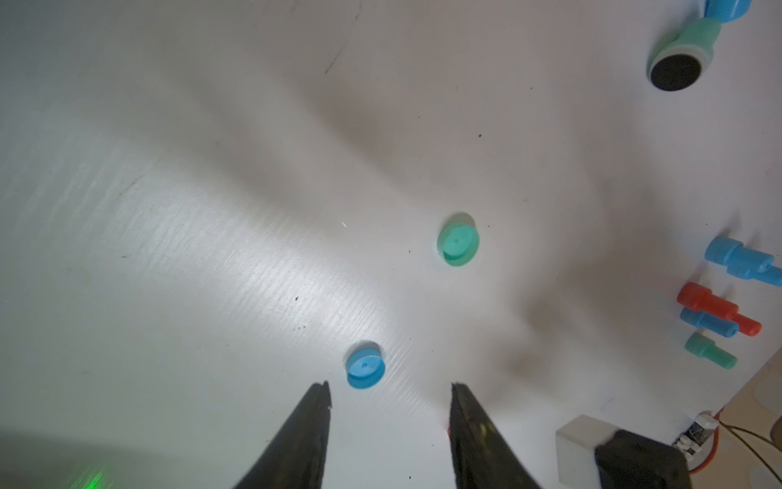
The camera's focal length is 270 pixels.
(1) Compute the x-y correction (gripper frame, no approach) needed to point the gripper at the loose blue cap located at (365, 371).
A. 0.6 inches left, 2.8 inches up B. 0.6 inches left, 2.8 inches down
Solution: B
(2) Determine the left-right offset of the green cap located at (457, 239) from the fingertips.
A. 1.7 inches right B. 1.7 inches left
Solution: A
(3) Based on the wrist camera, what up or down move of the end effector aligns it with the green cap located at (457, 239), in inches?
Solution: 0.4 inches up
